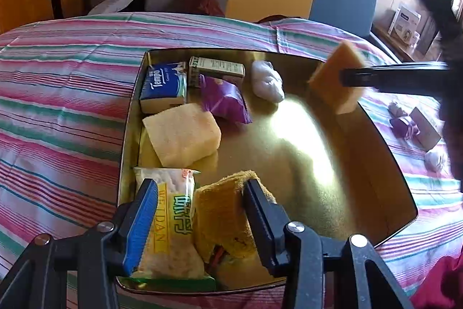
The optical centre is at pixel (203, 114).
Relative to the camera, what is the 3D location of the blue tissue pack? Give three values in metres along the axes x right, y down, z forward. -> (-0.041, -0.038, 0.251)
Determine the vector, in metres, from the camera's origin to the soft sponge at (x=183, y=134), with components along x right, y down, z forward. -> (-0.015, 0.009, 0.204)
